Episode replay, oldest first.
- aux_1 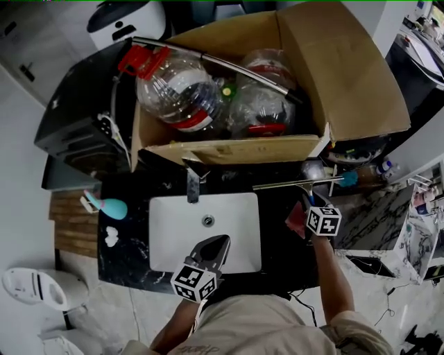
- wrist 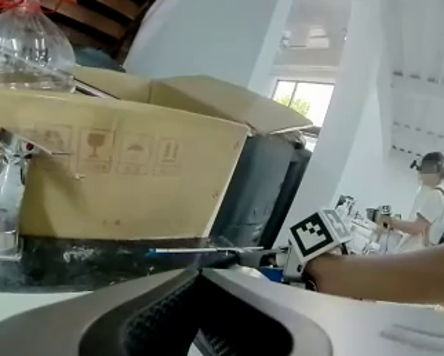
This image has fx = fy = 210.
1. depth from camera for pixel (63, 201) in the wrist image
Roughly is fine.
26 cm
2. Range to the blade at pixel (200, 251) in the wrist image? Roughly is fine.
45 cm
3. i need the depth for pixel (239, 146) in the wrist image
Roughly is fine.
43 cm
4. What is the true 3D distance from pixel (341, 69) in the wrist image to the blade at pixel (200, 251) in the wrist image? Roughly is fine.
155 cm
